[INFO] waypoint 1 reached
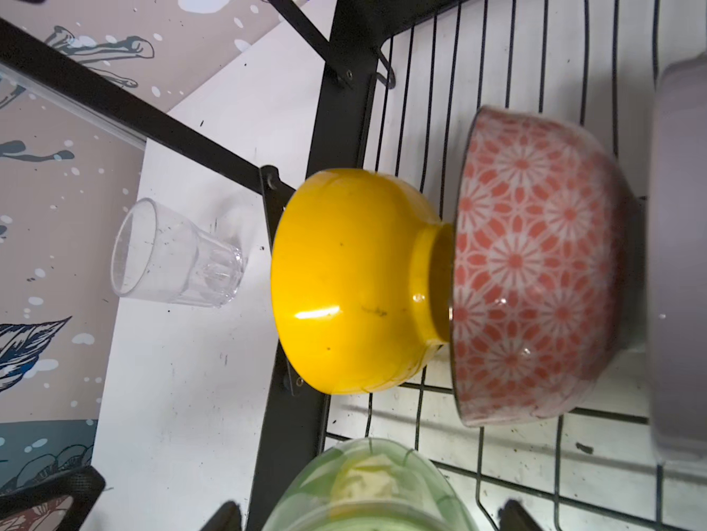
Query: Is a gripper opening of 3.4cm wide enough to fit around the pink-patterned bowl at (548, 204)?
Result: no
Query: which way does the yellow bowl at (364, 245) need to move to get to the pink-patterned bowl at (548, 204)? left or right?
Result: right
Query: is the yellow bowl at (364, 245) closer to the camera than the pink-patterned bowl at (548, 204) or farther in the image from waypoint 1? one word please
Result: farther
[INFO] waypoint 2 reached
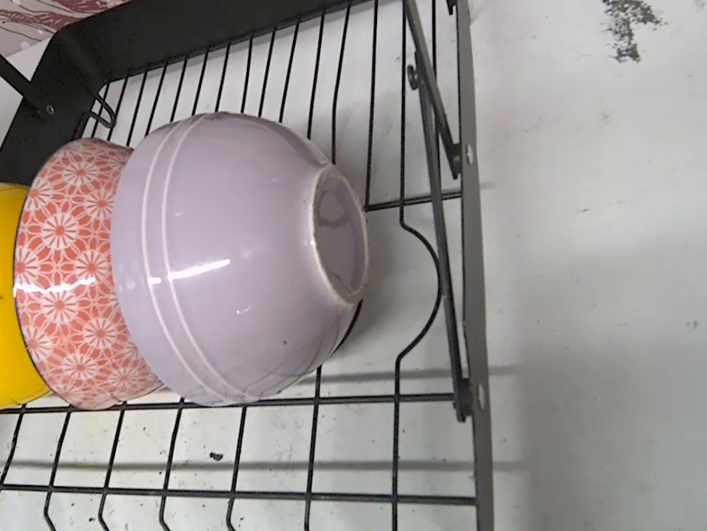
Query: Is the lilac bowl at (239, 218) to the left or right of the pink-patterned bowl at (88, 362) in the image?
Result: right
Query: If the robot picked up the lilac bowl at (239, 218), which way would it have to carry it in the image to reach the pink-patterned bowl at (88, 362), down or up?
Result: down
